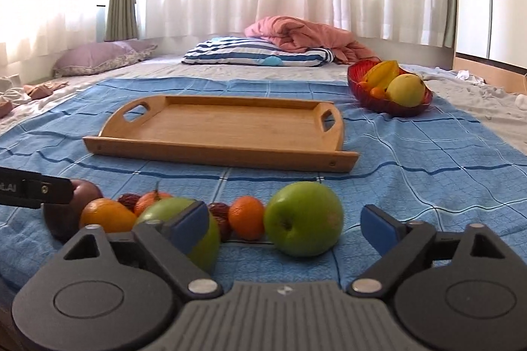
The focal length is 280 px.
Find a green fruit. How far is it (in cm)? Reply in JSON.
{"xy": [405, 91], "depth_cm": 56.5}
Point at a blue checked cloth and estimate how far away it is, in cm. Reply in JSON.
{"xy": [436, 167], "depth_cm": 35.0}
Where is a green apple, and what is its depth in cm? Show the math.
Pixel: (304, 215)
Edges: (264, 219), (343, 219)
Apparent span = 343 - 264 = 79 px
Real span ≈ 5.8 cm
Distance from the camera = focal length × real span / apparent span = 280 × 5.8 / 79 = 20.6 cm
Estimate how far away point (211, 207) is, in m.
0.230
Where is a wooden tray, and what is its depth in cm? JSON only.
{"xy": [227, 131], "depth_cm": 43.4}
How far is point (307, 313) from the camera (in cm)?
4.8
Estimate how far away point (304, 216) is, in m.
0.188
